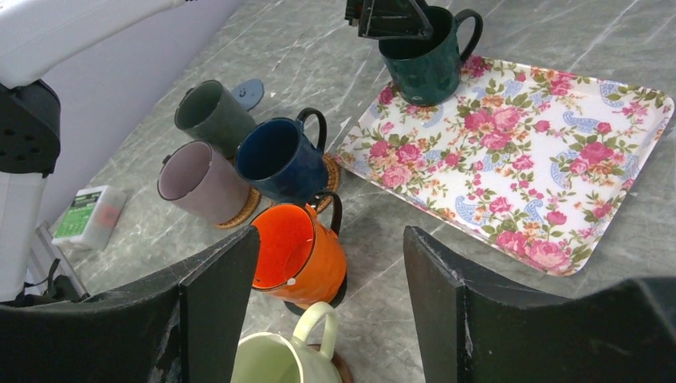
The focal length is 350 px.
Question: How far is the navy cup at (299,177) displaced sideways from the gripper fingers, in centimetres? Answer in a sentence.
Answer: Compared with the fingertips, the navy cup at (299,177) sits off to the side by 4.6 centimetres to the left.

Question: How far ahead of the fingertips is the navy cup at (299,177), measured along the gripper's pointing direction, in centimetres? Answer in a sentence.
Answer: The forward distance from the fingertips along the approach axis to the navy cup at (299,177) is 18.4 centimetres.

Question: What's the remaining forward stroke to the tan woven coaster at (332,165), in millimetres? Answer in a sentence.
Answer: Moving straight along its axis, the tool tip reaches the level of the tan woven coaster at (332,165) after 239 millimetres.

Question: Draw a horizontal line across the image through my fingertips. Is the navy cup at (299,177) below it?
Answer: No.

